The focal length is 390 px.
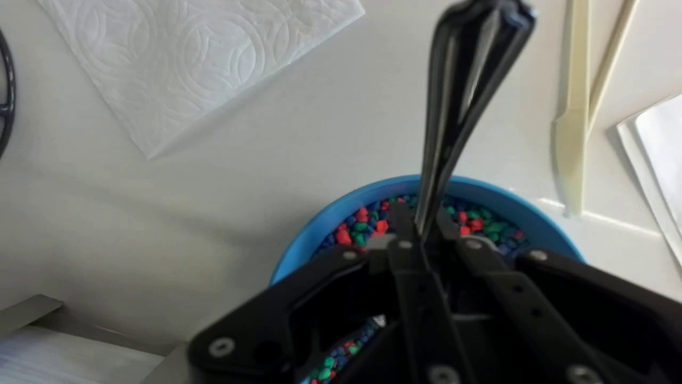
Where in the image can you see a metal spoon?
[447,106]

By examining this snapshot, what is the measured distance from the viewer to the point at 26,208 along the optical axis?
0.282m

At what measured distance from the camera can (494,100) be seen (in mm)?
247

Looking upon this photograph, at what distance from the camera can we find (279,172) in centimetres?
26.3

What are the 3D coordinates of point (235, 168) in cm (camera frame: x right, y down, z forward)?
(-7.4, -1.7, 26.5)

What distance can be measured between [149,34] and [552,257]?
266 mm

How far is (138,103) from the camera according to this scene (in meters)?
0.263

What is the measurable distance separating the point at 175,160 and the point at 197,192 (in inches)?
1.05

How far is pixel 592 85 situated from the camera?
0.240 metres

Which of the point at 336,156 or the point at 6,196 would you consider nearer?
the point at 336,156

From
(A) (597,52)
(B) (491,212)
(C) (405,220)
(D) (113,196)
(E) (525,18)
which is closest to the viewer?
(E) (525,18)

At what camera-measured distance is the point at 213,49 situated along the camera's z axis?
254 millimetres

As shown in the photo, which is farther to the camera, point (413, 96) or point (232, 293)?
point (232, 293)

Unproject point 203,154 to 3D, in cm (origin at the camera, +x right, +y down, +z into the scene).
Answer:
(-9.5, -2.6, 26.6)

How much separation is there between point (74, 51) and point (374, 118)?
207mm

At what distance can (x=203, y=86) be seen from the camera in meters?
0.257

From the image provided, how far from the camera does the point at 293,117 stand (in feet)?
0.846

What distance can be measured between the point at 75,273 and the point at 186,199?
0.338 ft
